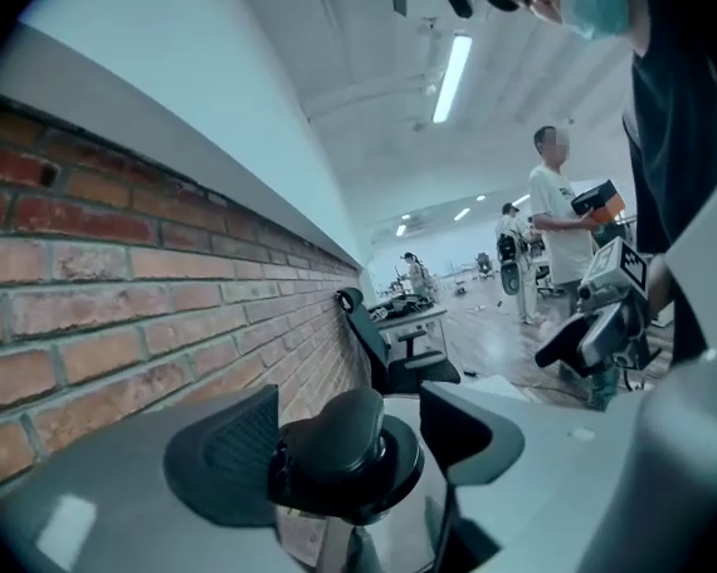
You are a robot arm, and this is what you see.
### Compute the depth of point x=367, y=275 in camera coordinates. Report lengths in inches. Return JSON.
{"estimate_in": 115.5}

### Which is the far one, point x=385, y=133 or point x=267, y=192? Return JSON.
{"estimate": "point x=385, y=133"}

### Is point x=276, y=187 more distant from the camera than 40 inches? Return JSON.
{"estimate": false}

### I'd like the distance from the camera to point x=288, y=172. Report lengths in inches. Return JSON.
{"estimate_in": 22.2}

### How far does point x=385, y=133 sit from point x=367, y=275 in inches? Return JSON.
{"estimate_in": 82.2}

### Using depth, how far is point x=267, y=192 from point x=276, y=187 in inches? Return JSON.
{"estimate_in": 1.2}

